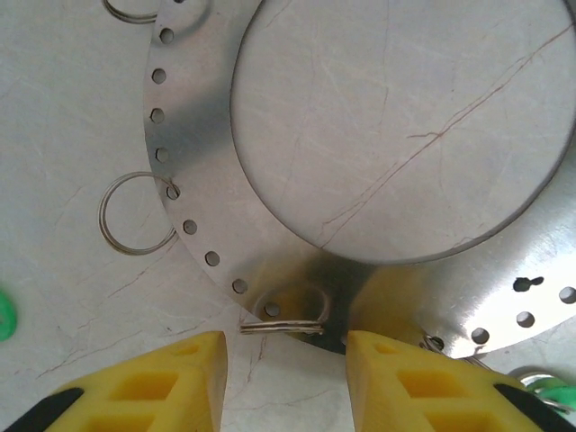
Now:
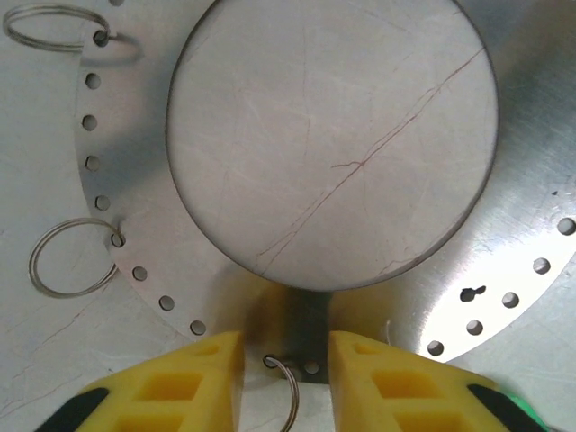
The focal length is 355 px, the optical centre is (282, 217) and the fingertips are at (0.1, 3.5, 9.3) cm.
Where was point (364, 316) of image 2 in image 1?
[409, 295]
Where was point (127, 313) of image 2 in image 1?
[189, 274]
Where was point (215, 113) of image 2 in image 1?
[291, 79]
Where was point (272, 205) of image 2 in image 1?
[339, 173]
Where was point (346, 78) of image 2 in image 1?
[429, 46]
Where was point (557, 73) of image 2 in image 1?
out of view
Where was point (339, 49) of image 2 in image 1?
[425, 15]
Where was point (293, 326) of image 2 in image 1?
[337, 297]
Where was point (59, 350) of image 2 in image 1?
[122, 305]
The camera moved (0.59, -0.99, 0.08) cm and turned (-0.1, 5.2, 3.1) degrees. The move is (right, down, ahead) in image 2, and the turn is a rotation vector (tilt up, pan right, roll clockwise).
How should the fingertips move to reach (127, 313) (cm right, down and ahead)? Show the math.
Match in image 1: (189, 274)
Lens distortion: small
Without the rotation = (189, 274) rotated by (0.1, -5.2, -3.1) degrees = (157, 281)
Shift in y = 281 - 313 = -32 px
Pixels from centre = 281 - 217 = 64 px
Depth = (focal length × move down - pixels from centre × move ahead) / shift = (355 × (-0.99) - 64 × 0.08) / (-32) = (-351.45 - 5.12) / (-32) = -356.57 / (-32) = 11.1 cm
Right of the camera = (x - centre x) × depth / focal length = (127 - 282) × 11.1 / 355 = -4.8 cm
Down from the camera = (y - centre y) × depth / focal length = (313 - 217) × 11.1 / 355 = 3.0 cm
From the fingertips = (right, down, depth) - fingertips = (-4.8, 3.0, 11.1) - (0.1, 3.5, 9.3) = (-4.9, -0.5, 1.8) cm
Between the fingers? no
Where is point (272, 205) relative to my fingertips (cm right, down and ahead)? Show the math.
Match in image 1: (339, 173)
Lens distortion: small
Without the rotation = (339, 173) rotated by (0.1, -5.2, -3.1) degrees = (304, 171)
Shift in y = 171 - 205 = -34 px
Pixels from centre = 171 - 217 = -46 px
Depth = (focal length × move down - pixels from centre × move ahead) / shift = (355 × (-0.99) - (-46) × 0.08) / (-34) = (-351.45 - (-3.68)) / (-34) = -347.77 / (-34) = 10.2 cm
Right of the camera = (x - centre x) × depth / focal length = (272 - 282) × 10.2 / 355 = -0.3 cm
Down from the camera = (y - centre y) × depth / focal length = (205 - 217) × 10.2 / 355 = -0.3 cm
From the fingertips = (right, down, depth) - fingertips = (-0.3, -0.3, 10.2) - (0.1, 3.5, 9.3) = (-0.4, -3.8, 0.9) cm
Between the fingers? no
